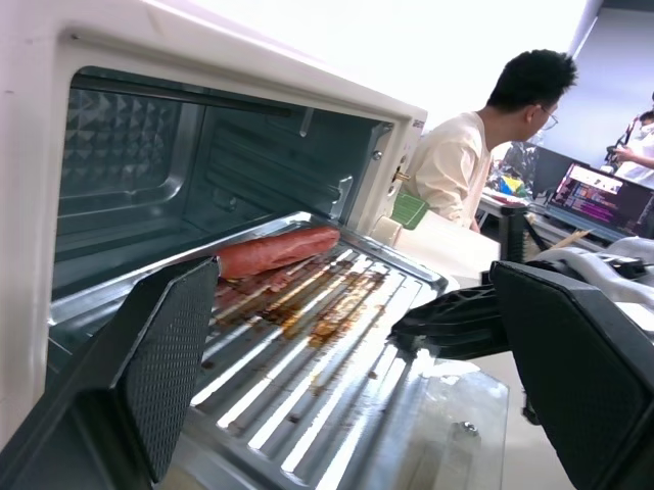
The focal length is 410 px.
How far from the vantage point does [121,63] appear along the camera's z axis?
112 mm

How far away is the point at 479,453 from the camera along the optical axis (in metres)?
0.273

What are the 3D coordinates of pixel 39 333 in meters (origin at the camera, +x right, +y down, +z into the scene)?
(-0.082, 0.025, 0.113)

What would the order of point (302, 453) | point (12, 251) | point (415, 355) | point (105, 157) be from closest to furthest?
point (12, 251) → point (302, 453) → point (415, 355) → point (105, 157)

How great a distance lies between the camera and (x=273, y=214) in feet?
1.179

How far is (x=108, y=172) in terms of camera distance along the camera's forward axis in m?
0.348

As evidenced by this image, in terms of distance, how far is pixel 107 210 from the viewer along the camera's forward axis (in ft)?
1.178

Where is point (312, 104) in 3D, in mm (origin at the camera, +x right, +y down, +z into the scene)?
(-8, -76, 215)

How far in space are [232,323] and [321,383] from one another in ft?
0.204

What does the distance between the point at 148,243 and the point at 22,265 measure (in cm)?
29.4

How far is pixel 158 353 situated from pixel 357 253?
0.295m

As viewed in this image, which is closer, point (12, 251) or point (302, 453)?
point (12, 251)

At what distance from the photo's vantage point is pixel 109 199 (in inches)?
14.12

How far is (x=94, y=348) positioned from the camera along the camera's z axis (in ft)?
0.203

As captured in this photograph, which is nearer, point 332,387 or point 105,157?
point 332,387

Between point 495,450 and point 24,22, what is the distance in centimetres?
32.9

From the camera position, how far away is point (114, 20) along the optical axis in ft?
0.333

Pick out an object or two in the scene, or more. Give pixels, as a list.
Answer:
- person [460,153]
